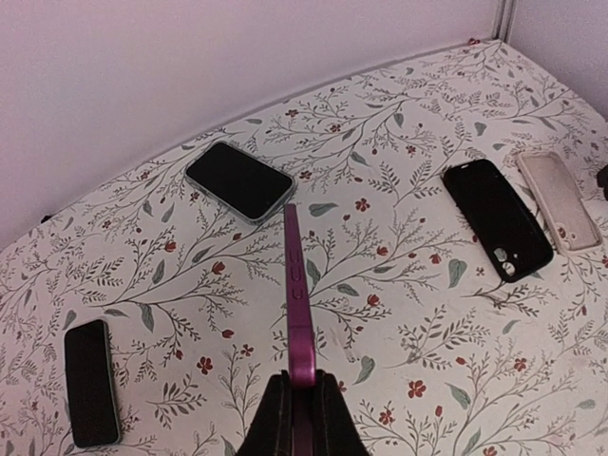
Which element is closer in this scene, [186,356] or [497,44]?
[186,356]

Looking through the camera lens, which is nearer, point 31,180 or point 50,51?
point 50,51

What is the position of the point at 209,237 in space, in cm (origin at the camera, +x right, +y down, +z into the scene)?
(-10.5, 1.6, 36.3)

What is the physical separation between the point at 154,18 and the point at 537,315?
554 millimetres

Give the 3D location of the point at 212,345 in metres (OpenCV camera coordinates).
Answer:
(-0.087, 0.119, 0.295)

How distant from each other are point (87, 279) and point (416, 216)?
41.4 cm

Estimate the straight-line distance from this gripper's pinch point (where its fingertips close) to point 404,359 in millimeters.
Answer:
203

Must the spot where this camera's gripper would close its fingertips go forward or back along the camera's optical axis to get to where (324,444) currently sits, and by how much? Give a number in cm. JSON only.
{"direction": "back", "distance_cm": 3.4}

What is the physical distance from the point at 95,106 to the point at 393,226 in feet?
1.404

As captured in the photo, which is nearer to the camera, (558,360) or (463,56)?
(558,360)

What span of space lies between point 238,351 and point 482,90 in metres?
0.507

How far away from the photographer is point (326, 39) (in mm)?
452

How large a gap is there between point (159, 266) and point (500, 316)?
371mm

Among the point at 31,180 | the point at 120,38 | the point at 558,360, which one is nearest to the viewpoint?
the point at 558,360

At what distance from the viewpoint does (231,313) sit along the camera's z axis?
0.311m

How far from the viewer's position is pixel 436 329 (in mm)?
270

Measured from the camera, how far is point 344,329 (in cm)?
28.6

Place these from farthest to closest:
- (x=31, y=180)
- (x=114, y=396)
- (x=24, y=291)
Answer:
(x=31, y=180) > (x=24, y=291) > (x=114, y=396)

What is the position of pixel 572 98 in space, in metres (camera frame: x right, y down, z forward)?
(0.483, -0.224, 0.407)

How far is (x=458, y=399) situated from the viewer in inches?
9.14

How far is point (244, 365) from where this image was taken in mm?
281

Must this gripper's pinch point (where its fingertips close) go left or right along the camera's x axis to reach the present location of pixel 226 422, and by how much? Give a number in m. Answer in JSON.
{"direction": "left", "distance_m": 0.068}

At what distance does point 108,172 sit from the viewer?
0.466 m

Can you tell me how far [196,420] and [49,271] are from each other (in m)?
0.321

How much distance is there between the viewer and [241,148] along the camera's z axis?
43.5cm

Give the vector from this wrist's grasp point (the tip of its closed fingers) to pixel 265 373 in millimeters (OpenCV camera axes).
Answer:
(-33, 85, 180)

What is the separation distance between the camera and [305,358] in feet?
0.270
